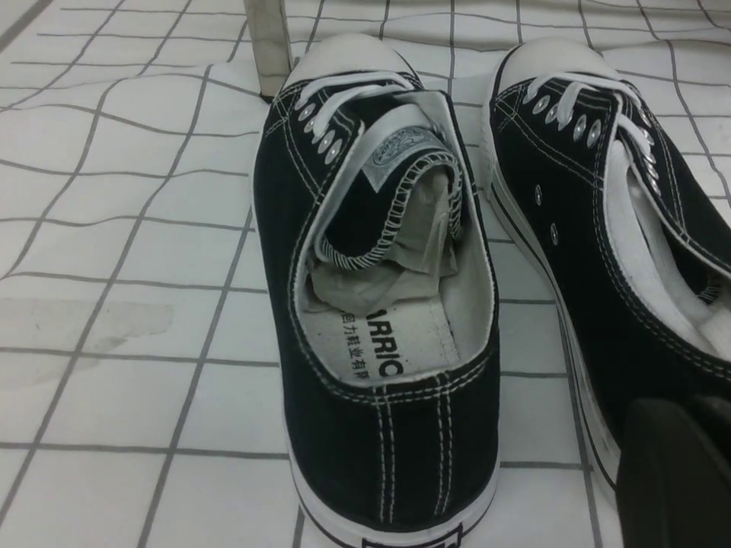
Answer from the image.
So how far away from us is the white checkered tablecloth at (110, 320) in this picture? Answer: Along the camera's viewing axis, the white checkered tablecloth at (110, 320) is 289mm out.
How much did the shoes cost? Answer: Can't tell from the photo.
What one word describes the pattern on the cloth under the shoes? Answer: Grid
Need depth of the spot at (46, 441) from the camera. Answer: Along the camera's viewing axis, the spot at (46, 441) is 249mm out.
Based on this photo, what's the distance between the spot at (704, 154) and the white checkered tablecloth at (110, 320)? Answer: Measured point to point, the spot at (704, 154) and the white checkered tablecloth at (110, 320) are 313mm apart.
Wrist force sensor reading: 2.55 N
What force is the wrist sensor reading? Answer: The wrist force sensor reads 2.55 N.
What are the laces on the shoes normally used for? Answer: They are used to tighten the shoes and keep them on the feet.
